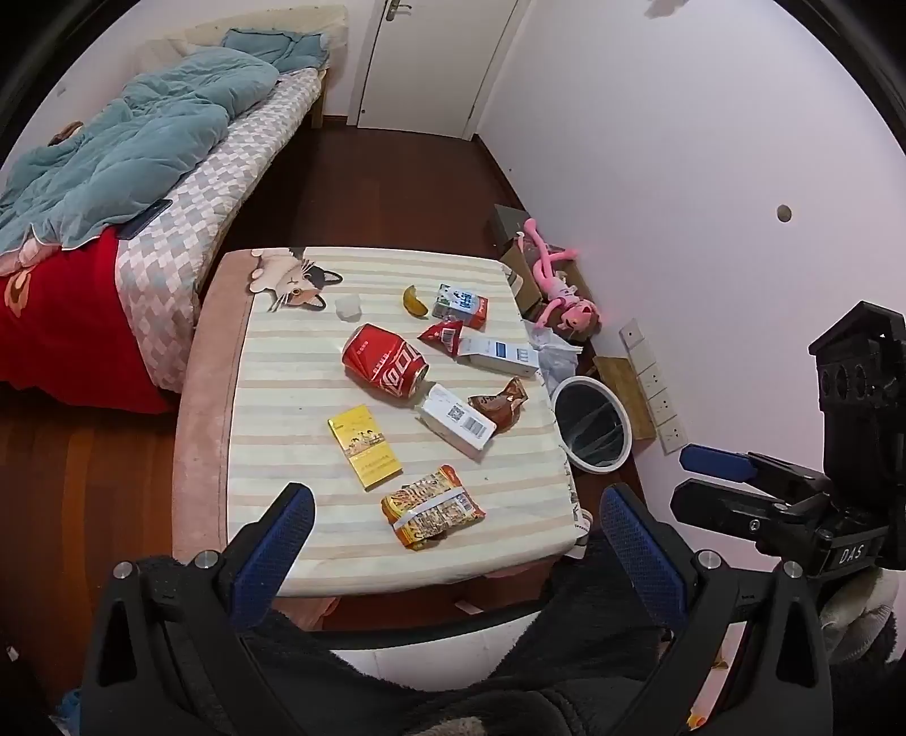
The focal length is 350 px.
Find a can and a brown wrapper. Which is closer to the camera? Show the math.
Can: pixel (375, 354), depth ≈ 45.4 cm
Brown wrapper: pixel (501, 407), depth ≈ 50.0 cm
Comparison: 45.4 < 50.0
Answer: can
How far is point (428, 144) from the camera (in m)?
1.940
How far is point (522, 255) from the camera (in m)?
1.192
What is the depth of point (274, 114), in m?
0.830
